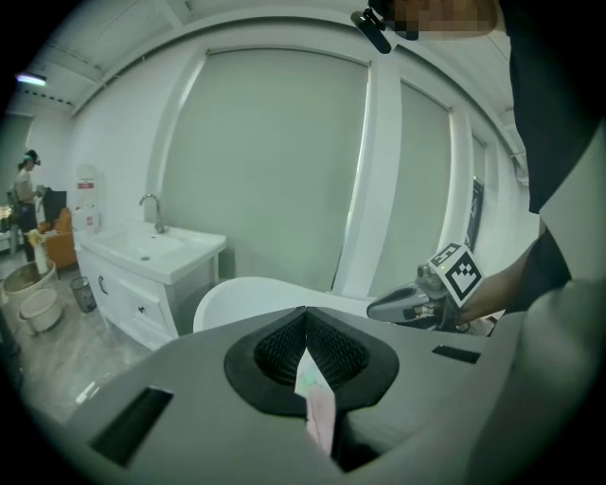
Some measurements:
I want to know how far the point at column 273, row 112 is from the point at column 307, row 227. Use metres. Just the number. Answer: 0.925
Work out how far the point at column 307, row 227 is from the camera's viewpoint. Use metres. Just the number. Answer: 1.037
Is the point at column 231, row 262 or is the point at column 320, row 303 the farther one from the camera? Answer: point at column 231, row 262
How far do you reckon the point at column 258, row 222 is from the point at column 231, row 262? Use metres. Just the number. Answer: 0.395
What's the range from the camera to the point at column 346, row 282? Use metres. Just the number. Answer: 0.967
